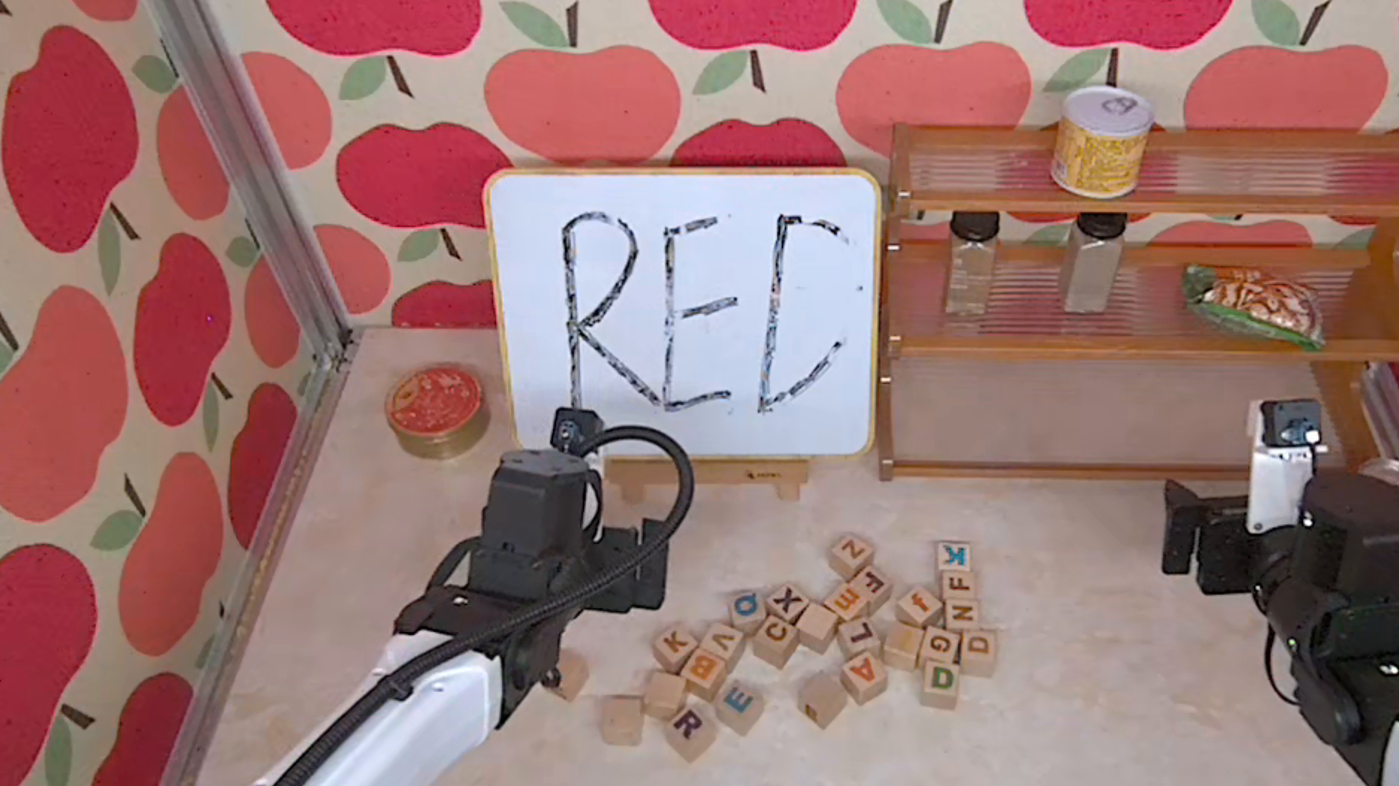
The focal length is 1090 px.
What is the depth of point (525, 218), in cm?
95.8
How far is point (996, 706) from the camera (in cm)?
94.6
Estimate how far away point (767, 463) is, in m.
1.06
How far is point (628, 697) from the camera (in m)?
0.94
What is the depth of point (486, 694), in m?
0.59
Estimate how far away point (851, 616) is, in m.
0.97
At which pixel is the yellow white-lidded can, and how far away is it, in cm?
(1093, 162), 90.3 cm
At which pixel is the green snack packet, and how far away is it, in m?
(1283, 308), 0.962 m
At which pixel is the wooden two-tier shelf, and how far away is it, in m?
(1239, 313), 0.972 m
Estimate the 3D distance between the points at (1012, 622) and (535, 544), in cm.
49.4
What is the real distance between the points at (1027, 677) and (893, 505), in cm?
21.4
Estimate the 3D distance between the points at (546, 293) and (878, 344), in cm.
30.5
